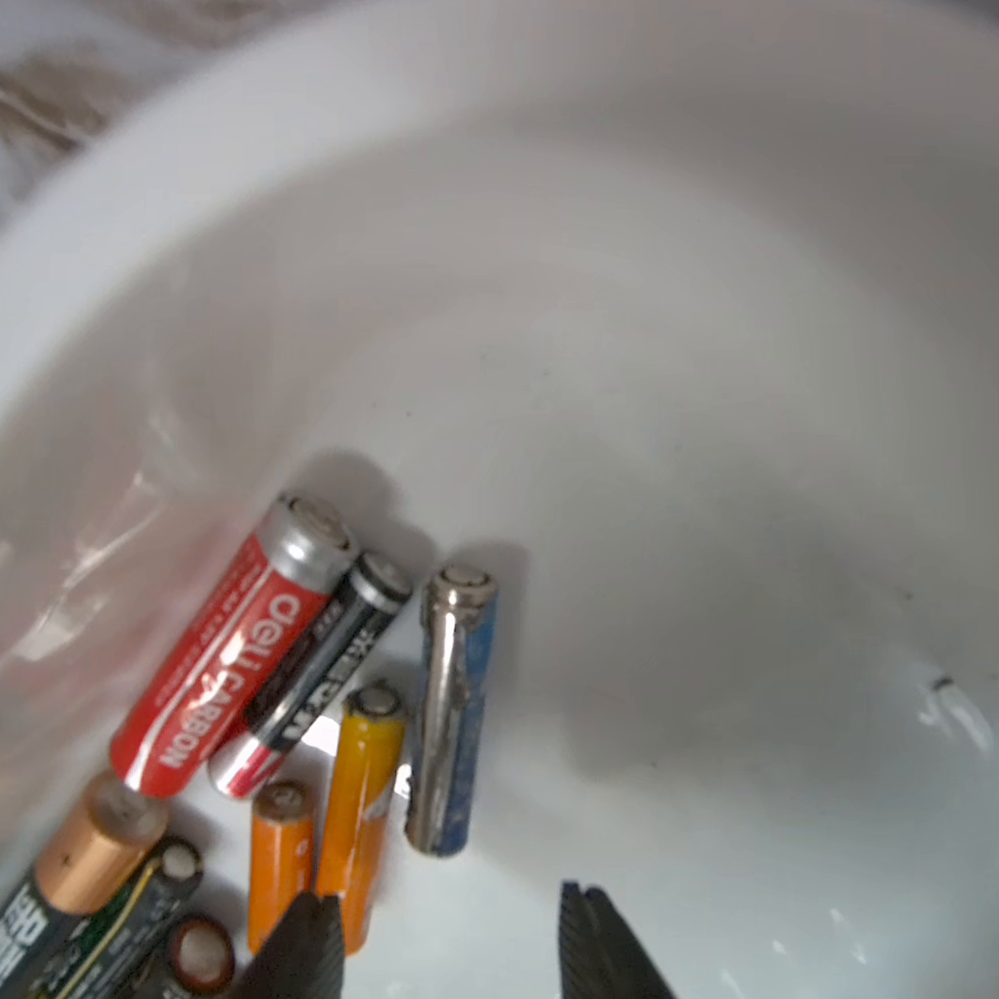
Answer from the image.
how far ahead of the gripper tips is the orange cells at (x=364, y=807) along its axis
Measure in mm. 17 mm
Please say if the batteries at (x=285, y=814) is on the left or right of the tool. Left
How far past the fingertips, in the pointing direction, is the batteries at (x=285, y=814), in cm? 1.6 cm
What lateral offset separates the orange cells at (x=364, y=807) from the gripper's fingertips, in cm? Left 1.5 cm
